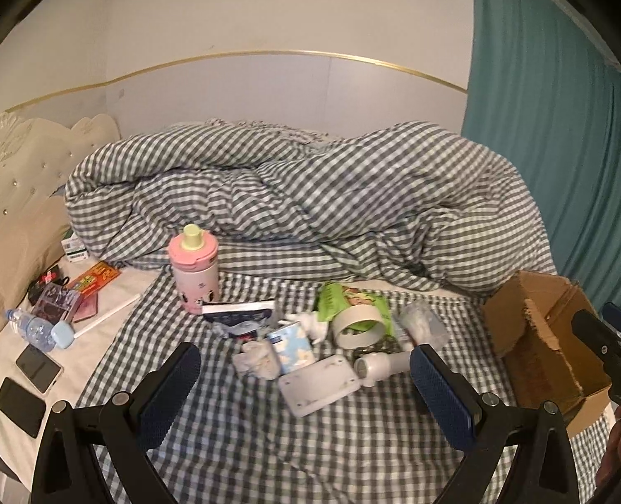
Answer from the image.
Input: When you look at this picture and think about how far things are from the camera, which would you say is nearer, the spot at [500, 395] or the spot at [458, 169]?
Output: the spot at [500, 395]
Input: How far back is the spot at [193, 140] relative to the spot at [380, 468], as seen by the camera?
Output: 22.1cm
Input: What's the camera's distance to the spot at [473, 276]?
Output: 46.6cm
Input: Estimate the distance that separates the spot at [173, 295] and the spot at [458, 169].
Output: 60.8cm
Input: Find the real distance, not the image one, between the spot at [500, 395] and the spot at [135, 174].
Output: 80.6cm
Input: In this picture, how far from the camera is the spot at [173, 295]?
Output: 44.6cm
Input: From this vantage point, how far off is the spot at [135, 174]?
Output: 41.7cm
